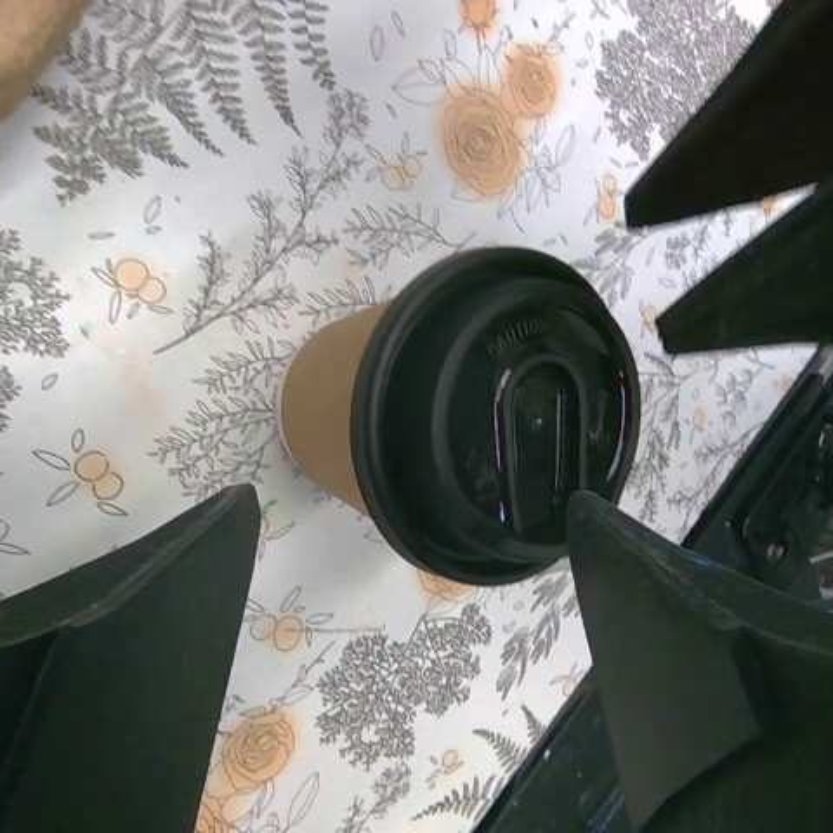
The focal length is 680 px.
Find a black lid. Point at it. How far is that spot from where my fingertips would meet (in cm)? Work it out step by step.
Where the fingertips would meet: pixel (410, 505), depth ≈ 14.9 cm
Black lid: pixel (497, 386), depth ≈ 16.2 cm
Ahead = object depth - fingertip depth = 16.2 - 14.9 = 1.3 cm
Right of the fingertips ≈ 2.0 cm
Down from the fingertips ≈ -2.7 cm
Straight-line distance = √(ahead² + right² + down²) = √(1.3² + 2.0² + (-2.7)²) = 3.6 cm
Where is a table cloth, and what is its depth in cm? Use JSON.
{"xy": [224, 174], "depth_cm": 22.7}
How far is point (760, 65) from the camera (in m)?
0.142
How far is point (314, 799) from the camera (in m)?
0.259
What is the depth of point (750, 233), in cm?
39.2
